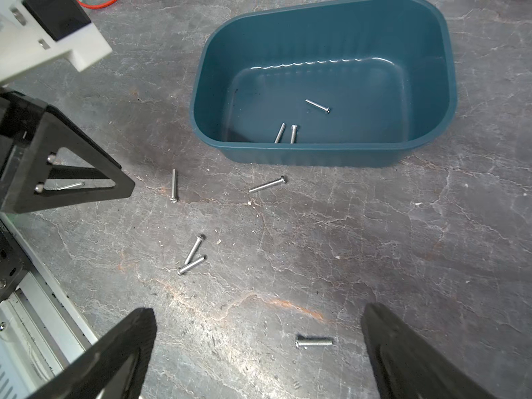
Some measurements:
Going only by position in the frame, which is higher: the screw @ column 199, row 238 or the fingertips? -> The screw @ column 199, row 238.
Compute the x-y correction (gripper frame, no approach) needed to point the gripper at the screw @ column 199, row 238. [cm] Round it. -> 7 cm left / 7 cm down.
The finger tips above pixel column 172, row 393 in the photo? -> Yes.
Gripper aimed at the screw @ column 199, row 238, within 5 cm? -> No.
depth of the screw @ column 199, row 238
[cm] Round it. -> 26 cm.
